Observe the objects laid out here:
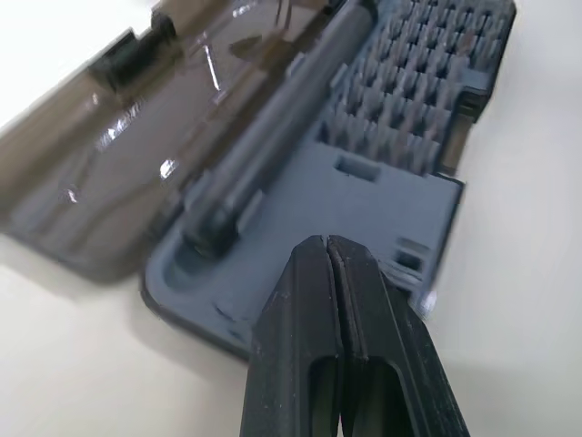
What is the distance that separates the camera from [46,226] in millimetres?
131

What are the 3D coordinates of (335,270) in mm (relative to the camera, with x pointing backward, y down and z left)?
(-73, 10, -9)

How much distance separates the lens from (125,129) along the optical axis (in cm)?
16.0

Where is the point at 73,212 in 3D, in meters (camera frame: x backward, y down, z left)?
(-0.135, -0.003, 0.083)

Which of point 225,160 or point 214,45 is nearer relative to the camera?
point 225,160

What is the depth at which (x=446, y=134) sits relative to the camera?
130 millimetres

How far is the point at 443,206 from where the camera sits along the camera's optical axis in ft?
0.371

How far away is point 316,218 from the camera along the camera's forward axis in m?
0.113

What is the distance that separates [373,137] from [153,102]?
10.6 cm

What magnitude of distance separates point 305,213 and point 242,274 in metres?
0.028

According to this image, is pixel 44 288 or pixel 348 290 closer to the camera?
pixel 348 290

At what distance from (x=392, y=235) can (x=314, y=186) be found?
30mm

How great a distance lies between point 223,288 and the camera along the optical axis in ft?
0.332

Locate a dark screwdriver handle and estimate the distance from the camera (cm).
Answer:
(274, 137), 12.3 cm

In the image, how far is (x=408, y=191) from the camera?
117mm

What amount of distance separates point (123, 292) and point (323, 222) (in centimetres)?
7.3

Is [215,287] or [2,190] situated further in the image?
[2,190]

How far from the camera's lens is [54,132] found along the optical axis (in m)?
0.159
